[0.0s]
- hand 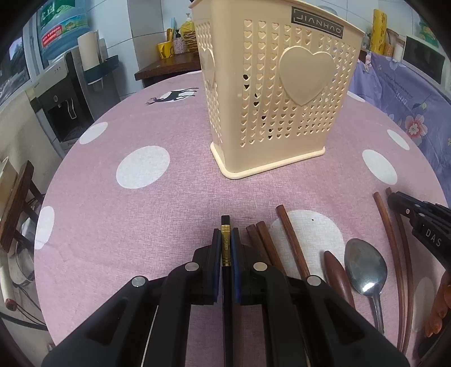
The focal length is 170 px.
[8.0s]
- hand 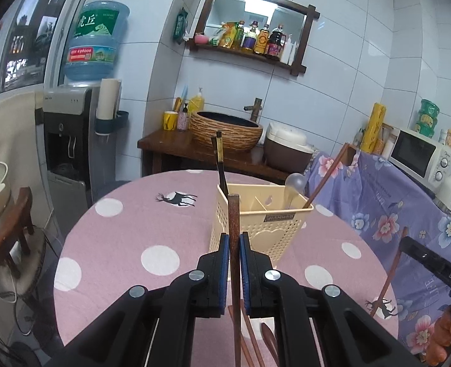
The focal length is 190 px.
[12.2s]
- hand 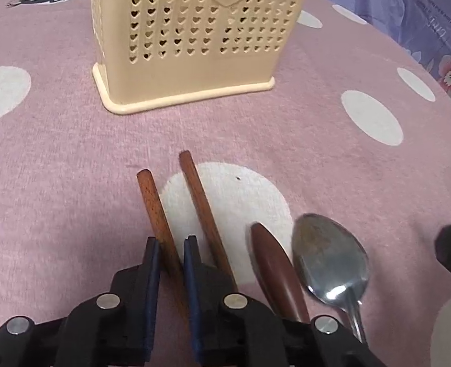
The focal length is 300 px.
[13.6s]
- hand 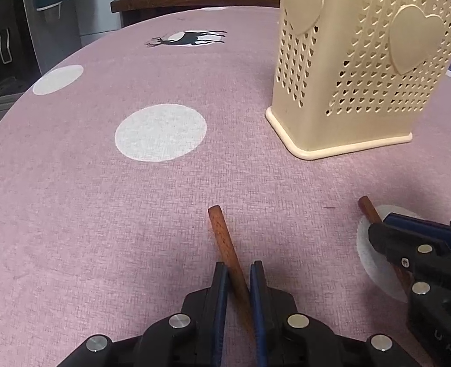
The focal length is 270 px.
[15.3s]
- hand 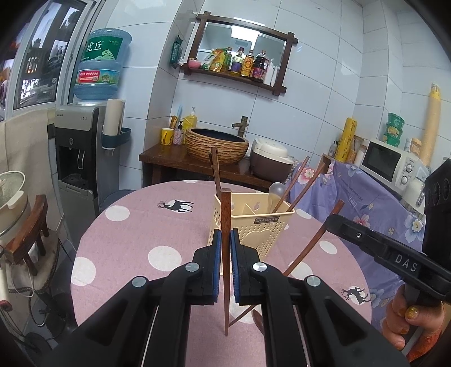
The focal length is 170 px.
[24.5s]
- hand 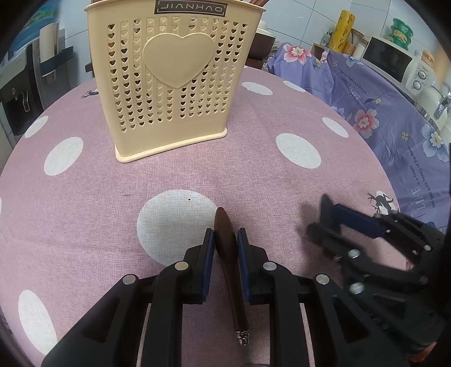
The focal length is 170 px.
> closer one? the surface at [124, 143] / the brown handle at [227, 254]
the brown handle at [227, 254]
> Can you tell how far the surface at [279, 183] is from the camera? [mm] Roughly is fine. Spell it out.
one hundred seventy-six millimetres
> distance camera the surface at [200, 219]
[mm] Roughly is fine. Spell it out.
one hundred thirty-eight millimetres
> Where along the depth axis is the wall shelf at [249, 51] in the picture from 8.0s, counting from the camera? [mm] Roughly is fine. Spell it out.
nine hundred fifty-one millimetres
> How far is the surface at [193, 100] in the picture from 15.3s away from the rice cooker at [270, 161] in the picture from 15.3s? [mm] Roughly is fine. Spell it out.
seven hundred fifty-six millimetres
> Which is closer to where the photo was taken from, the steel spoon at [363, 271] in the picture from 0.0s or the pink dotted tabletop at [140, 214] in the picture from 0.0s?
the steel spoon
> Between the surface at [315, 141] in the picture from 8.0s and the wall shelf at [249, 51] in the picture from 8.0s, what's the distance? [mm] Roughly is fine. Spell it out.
seven hundred sixty-three millimetres
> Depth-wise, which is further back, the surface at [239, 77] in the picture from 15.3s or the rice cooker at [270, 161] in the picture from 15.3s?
the surface at [239, 77] in the picture from 15.3s
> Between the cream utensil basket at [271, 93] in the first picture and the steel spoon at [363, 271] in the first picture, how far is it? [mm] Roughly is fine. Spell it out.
one hundred fifty-four millimetres
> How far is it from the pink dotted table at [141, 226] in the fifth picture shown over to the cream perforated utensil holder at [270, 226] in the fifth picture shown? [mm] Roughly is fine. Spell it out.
three hundred four millimetres
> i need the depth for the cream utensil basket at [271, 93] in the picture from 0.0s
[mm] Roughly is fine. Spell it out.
one hundred five millimetres
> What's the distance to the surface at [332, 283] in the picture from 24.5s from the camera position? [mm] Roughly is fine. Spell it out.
sixty millimetres
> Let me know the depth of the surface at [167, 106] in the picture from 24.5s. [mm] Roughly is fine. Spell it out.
one hundred thirty-six millimetres
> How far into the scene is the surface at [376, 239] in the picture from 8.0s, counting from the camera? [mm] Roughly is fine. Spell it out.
six hundred ninety-seven millimetres
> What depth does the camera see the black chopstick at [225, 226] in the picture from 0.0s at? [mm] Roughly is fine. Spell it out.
one hundred twenty-seven millimetres
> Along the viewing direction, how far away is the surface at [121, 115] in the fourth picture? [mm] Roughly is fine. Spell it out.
two hundred thirteen millimetres
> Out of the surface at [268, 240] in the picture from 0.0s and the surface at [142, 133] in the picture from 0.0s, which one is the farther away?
the surface at [142, 133] in the picture from 0.0s
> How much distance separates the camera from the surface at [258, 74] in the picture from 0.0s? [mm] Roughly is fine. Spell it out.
ninety millimetres
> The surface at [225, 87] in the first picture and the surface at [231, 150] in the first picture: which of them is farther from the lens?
the surface at [231, 150] in the first picture
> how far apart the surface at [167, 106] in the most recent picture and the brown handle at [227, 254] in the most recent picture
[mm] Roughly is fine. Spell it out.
one hundred thirty-one millimetres
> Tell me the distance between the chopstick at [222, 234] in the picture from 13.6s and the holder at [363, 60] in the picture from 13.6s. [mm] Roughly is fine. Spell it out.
one hundred twenty-five millimetres
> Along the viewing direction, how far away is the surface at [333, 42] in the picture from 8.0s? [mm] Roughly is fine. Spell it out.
nine hundred nine millimetres
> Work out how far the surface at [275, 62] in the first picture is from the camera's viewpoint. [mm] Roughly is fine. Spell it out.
eighty-four millimetres
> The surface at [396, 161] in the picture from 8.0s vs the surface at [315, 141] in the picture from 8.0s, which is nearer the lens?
the surface at [396, 161] in the picture from 8.0s
